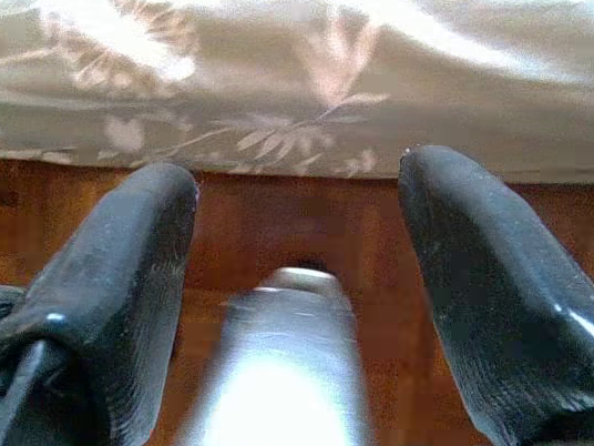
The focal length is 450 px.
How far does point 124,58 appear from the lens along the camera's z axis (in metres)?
0.282

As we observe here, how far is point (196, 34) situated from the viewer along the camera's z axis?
10.65 inches

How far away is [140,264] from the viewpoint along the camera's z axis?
62 millimetres

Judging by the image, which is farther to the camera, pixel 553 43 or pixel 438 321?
pixel 553 43

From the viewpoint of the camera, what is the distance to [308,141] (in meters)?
0.403

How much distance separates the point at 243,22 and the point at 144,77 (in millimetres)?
78

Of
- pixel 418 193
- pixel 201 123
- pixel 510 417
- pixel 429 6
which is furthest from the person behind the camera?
pixel 201 123

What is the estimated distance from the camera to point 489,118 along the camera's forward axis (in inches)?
12.94

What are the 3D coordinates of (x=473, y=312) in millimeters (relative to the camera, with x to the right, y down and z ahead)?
(28, 14, 69)

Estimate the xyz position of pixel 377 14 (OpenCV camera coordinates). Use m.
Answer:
(0.047, -0.123, 0.263)

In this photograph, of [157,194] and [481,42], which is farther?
[481,42]

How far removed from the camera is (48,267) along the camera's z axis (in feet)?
0.198

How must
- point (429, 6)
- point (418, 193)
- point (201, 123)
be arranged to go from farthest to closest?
point (201, 123)
point (429, 6)
point (418, 193)

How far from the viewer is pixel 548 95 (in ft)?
0.978

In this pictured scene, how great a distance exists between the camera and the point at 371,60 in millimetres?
282

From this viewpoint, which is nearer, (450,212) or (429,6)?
(450,212)

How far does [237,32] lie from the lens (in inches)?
10.59

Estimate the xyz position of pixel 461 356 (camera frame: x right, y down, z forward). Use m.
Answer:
(0.027, 0.022, 0.073)

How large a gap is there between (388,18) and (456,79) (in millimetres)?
62

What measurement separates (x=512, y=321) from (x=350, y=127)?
0.321m

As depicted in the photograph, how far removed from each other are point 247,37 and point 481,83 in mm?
155

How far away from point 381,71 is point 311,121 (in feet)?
0.277
